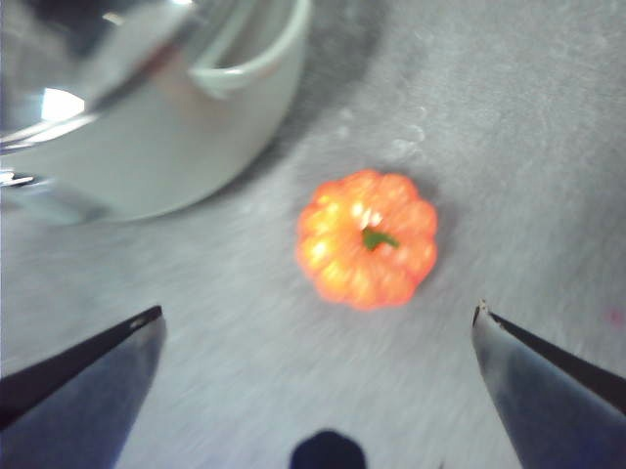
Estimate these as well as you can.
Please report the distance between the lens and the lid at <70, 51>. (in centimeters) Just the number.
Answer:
33.6
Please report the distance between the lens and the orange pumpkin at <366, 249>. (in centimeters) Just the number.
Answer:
24.2
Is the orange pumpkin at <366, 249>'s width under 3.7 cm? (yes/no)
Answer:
No
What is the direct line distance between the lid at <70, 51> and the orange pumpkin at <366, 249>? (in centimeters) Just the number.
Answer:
27.7
